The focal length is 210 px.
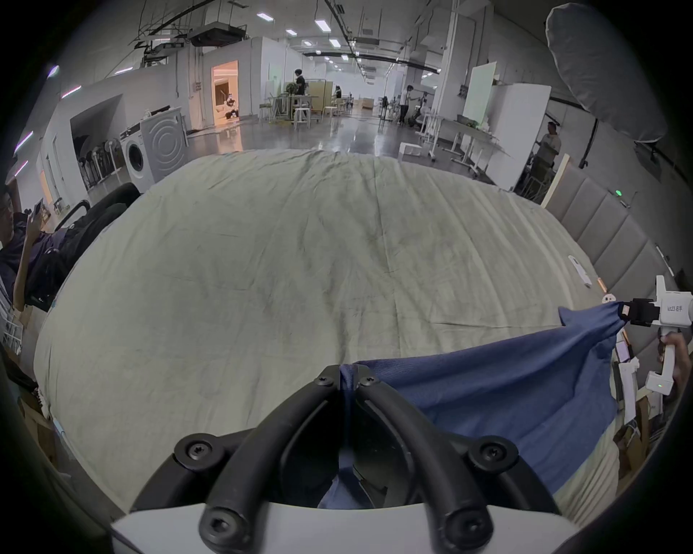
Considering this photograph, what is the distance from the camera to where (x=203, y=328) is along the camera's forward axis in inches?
8.78

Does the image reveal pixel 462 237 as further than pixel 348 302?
Yes

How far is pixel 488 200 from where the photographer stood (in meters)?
0.622

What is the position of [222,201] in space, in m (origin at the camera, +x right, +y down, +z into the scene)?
(-0.309, -0.189, 0.430)

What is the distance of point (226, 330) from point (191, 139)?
6.319m

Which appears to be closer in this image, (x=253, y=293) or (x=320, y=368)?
(x=320, y=368)

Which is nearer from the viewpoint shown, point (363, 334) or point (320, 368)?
point (320, 368)

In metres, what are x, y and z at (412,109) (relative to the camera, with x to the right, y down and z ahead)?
(2.131, -5.488, 5.017)

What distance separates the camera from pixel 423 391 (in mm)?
155

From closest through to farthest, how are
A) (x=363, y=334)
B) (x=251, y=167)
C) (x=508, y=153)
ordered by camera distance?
(x=363, y=334) < (x=251, y=167) < (x=508, y=153)

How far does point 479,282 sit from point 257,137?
4.319 metres

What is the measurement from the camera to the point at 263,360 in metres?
0.210

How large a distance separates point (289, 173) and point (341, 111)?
664.5cm

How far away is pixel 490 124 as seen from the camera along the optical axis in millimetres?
2286

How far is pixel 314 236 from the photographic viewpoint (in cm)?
36.0

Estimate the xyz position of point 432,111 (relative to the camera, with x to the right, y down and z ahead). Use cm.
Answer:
(237.3, -457.8, 410.8)

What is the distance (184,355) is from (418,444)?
0.275 metres

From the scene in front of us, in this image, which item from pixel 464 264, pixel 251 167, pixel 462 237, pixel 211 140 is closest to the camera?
pixel 464 264

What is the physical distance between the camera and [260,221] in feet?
1.251

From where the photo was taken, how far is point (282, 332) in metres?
0.237

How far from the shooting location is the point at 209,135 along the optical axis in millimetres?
3600

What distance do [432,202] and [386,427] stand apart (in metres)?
0.568

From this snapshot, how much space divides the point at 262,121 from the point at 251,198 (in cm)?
595.6
